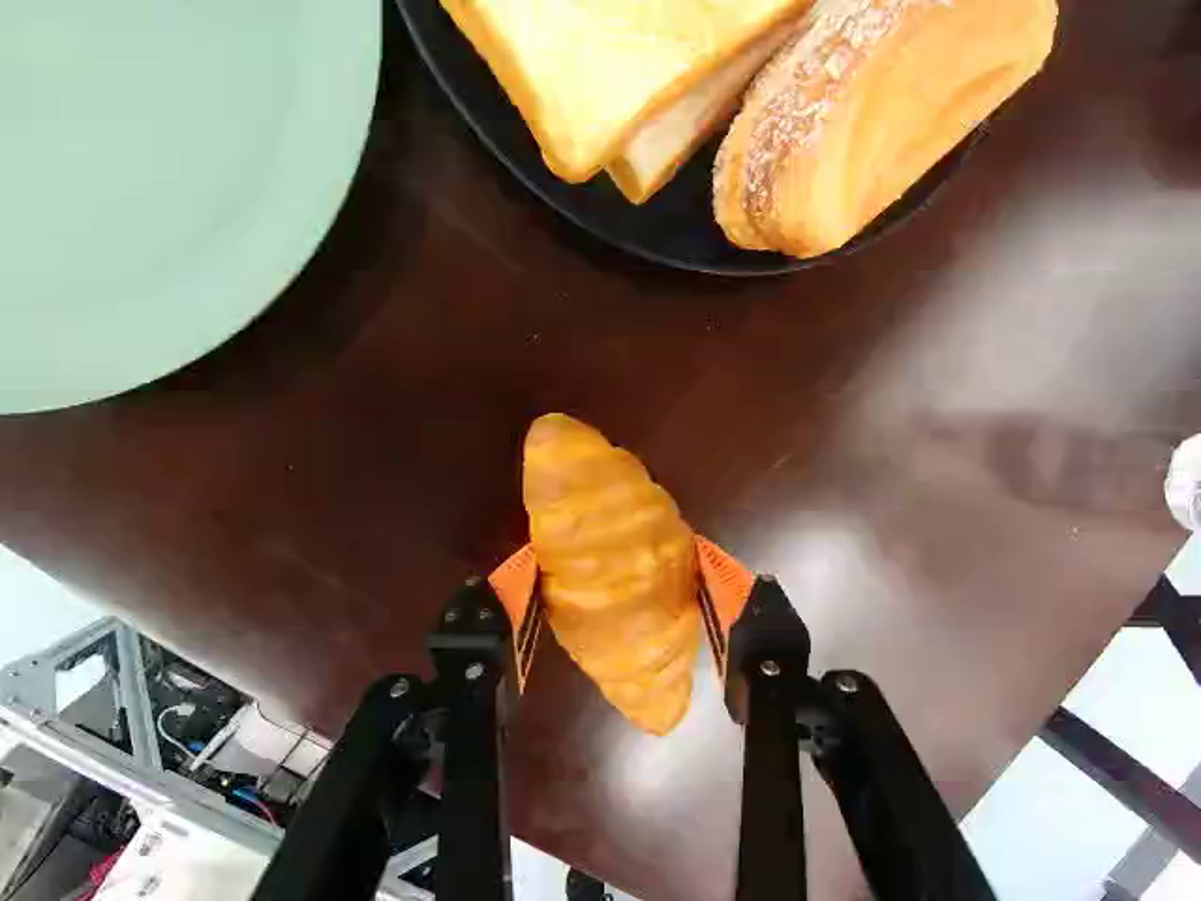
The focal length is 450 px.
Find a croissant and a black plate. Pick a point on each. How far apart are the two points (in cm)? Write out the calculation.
Croissant: at (610, 539), depth ≈ 16.0 cm
Black plate: at (672, 229), depth ≈ 17.5 cm
Gap in the image plane ≈ 12.1 cm
Depth gap = 17.5 - 16.0 = 1.5 cm
Distance = sqrt(gap in the image plane^2 + depth gap^2) = sqrt(12.1^2 + 1.5^2) = 12.2 cm
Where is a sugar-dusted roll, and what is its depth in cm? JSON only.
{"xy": [882, 83], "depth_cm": 13.2}
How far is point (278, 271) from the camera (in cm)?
14.9
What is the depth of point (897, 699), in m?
0.248
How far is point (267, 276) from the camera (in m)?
0.149
